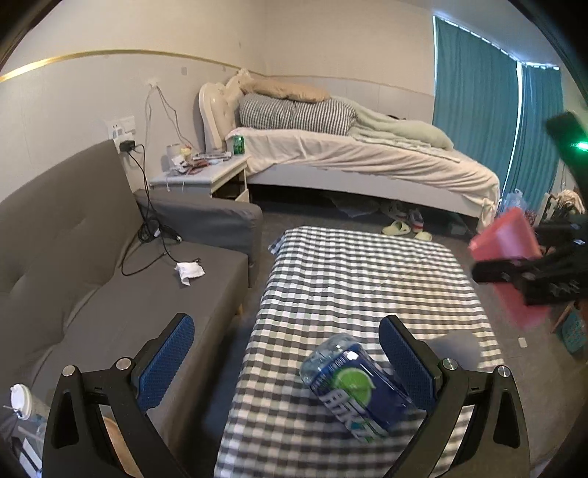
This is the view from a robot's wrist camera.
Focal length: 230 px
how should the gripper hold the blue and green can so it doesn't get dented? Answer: gently, around its sides
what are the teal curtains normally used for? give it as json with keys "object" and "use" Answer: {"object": "teal curtains", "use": "covering a window to block light and give privacy"}
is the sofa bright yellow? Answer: no, the sofa is grey.
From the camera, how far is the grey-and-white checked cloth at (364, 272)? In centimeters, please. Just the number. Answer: 38.2
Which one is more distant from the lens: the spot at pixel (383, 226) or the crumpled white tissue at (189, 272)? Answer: spot at pixel (383, 226)
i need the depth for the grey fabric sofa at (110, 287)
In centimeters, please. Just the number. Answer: 58.9
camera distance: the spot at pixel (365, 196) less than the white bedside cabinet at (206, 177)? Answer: no
